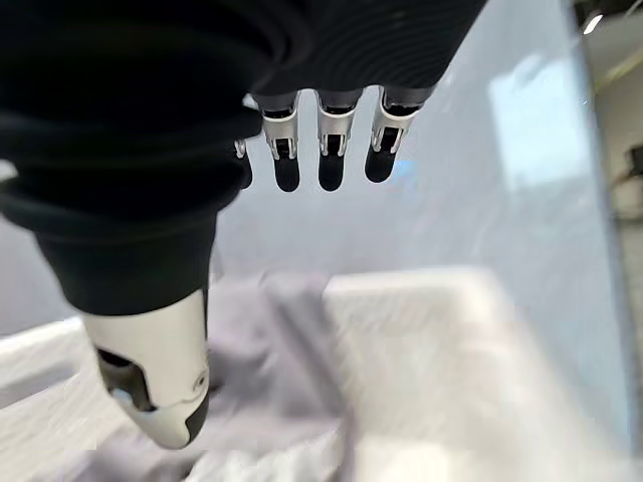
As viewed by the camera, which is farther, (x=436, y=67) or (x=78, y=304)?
(x=436, y=67)

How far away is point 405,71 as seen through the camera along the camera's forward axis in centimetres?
8.0

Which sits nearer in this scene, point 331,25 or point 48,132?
point 48,132

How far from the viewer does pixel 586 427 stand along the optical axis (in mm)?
177

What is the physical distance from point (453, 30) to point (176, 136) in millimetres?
67

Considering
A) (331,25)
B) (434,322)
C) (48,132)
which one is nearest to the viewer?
(48,132)

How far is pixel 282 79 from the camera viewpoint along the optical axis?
77mm

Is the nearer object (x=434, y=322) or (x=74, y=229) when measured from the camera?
(x=74, y=229)

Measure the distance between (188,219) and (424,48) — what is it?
0.216 feet

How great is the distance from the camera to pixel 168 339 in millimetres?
63

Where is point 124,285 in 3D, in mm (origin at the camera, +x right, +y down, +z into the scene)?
(-30, 5, 52)

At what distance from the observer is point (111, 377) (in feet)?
0.215

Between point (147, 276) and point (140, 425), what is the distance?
0.153 ft

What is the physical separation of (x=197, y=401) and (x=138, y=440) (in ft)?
0.615

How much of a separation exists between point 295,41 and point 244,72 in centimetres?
1.5

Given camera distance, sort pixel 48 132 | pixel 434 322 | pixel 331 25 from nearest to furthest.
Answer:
pixel 48 132
pixel 331 25
pixel 434 322

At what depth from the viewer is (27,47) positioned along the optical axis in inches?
1.39

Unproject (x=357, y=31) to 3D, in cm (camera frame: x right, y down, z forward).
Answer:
(1.0, -4.5, 6.4)

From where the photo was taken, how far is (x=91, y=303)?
2.14 inches

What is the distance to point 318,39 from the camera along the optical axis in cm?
6.3

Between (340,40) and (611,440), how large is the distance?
0.264 meters

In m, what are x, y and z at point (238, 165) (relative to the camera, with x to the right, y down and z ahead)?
(-0.013, -0.017, 0.060)

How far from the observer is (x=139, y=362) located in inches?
2.49
